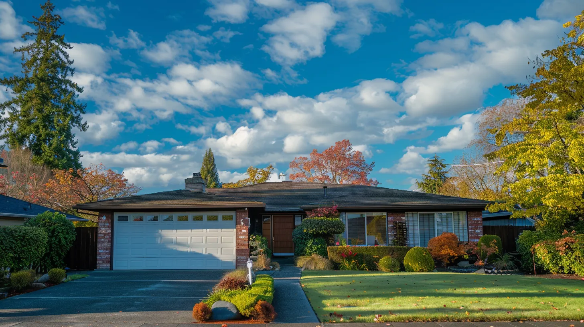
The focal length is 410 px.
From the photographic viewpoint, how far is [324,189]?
877 inches

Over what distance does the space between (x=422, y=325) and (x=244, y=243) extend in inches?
376

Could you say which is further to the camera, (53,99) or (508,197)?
(53,99)

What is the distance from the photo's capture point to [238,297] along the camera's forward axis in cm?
796

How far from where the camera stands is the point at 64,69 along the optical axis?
40.2 metres

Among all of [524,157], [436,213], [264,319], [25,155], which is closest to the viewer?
[264,319]

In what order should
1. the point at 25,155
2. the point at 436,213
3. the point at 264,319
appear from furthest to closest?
the point at 25,155 > the point at 436,213 > the point at 264,319

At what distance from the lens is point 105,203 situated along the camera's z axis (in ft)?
53.1

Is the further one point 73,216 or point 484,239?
point 73,216

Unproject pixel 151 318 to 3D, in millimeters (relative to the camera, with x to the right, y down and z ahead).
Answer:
(-2673, 2940, 7805)

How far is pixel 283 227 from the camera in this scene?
816 inches

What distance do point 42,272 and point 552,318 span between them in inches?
580

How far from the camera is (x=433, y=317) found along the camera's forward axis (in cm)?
762

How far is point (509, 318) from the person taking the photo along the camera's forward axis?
756 centimetres

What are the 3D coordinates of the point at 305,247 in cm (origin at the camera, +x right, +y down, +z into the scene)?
(52, 332, 1633)

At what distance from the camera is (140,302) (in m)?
9.30

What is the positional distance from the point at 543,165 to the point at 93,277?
1559 cm

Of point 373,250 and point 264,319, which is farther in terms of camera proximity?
point 373,250

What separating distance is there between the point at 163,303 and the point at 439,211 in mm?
12990

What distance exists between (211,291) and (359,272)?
18.2 ft

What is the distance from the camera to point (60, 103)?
3944 centimetres

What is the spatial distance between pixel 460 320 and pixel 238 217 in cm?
996

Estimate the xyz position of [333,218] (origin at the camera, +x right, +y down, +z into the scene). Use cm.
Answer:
(170, 227, 1703)
